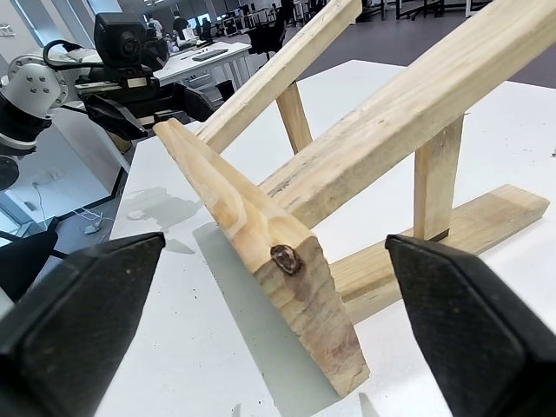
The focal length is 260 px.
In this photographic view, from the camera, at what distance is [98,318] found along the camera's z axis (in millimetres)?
68

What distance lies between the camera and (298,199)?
121 millimetres

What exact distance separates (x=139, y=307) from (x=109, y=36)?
295mm

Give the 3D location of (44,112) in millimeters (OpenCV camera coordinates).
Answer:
(-286, -137, 323)

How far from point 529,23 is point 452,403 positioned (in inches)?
6.44

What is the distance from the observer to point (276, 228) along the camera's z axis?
99 millimetres

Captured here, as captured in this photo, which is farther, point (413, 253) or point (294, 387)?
point (294, 387)

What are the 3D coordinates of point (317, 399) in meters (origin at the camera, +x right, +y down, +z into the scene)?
(0.025, 0.108, 0.163)

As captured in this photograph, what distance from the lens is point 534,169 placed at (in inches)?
10.41

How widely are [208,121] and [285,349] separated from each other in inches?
10.30

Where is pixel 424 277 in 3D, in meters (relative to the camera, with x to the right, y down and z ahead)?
(0.044, 0.016, 0.078)

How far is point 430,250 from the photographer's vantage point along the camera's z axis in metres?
0.077

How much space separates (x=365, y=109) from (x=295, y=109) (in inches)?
6.08

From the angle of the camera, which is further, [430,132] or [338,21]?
[338,21]

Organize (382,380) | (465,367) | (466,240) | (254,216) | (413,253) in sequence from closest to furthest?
1. (465,367)
2. (413,253)
3. (254,216)
4. (382,380)
5. (466,240)

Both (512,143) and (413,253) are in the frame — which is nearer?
(413,253)

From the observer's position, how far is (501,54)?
0.118 meters

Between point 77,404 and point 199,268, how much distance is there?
224 millimetres

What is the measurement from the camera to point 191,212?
38.4cm

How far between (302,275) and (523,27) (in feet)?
0.502

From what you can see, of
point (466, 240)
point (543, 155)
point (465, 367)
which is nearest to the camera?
point (465, 367)

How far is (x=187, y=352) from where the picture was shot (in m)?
0.210

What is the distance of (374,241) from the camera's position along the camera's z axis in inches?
9.68
